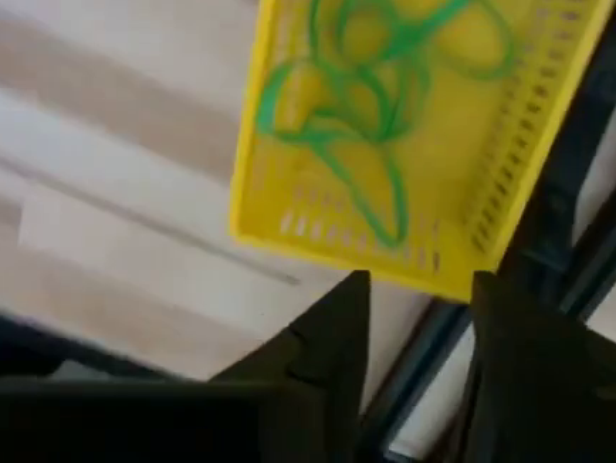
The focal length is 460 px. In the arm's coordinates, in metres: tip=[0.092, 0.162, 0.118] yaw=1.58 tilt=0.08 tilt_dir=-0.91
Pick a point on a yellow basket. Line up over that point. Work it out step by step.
Yellow basket: pixel (547, 37)
Where the gripper would land: (417, 139)
Offset right in the picture ≈ 0.049 m
Offset up in the picture ≈ 0.050 m
Picture right, in the arm's axes = (cos(yaw), sin(yaw)) = (cos(1.58), sin(1.58)) = (-0.009, 1.000)
Picture up, in the arm's axes = (-sin(yaw), cos(yaw)) = (-1.000, -0.009)
Move = offset right · picture right + offset up · picture up = 0.049 · (-0.009, 1.000) + 0.050 · (-1.000, -0.009) = (-0.050, 0.049) m
Target = tip + move = (0.092, 0.162) + (-0.050, 0.049) = (0.042, 0.211) m
Distance to move = √((-0.050)² + 0.049²) = 0.070 m
Already lined up (within 0.02 m)? 0.070 ≥ 0.02, so no
